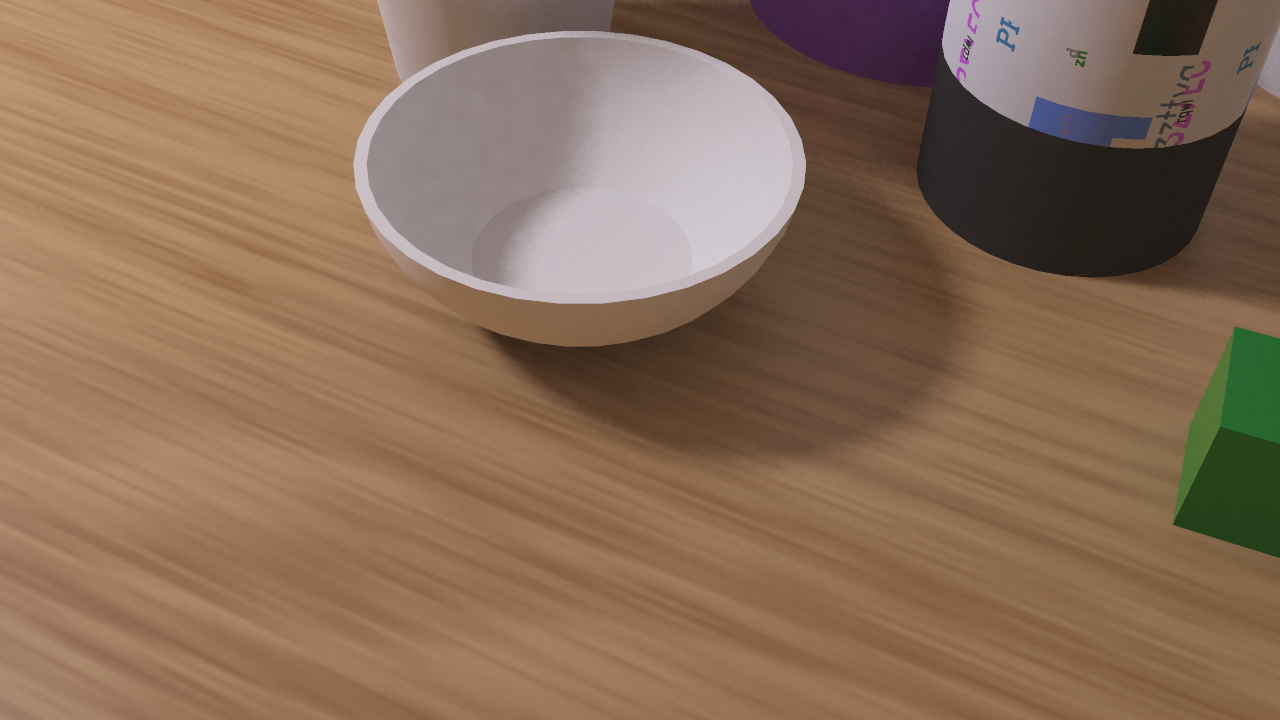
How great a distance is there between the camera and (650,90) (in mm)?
354

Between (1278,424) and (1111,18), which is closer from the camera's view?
(1278,424)

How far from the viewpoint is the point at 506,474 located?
293 mm

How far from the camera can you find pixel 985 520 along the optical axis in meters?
0.287

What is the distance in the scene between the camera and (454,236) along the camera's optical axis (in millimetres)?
338

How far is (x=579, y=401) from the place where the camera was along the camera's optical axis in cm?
30.9

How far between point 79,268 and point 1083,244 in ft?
0.817

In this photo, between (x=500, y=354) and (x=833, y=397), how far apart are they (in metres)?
0.078

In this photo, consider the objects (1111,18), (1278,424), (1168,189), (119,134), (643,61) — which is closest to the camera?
(1278,424)

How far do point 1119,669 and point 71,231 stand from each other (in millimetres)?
269

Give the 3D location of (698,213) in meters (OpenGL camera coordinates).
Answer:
(0.015, 0.037, -0.346)

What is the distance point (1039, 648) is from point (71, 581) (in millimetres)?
192

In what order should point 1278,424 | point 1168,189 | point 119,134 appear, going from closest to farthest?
point 1278,424
point 1168,189
point 119,134

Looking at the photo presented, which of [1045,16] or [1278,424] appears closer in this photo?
[1278,424]

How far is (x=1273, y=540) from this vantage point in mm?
279

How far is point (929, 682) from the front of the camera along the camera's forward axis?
259 millimetres

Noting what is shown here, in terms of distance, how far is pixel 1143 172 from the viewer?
320mm

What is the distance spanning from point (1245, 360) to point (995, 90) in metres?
0.087

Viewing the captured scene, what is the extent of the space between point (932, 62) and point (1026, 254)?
0.267ft

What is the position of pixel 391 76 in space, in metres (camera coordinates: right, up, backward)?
(-0.073, 0.084, -0.400)

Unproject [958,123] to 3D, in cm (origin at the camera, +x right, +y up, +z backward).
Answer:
(7.9, 5.9, -33.8)

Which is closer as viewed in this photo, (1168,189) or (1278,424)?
(1278,424)

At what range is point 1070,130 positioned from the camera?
0.315 meters
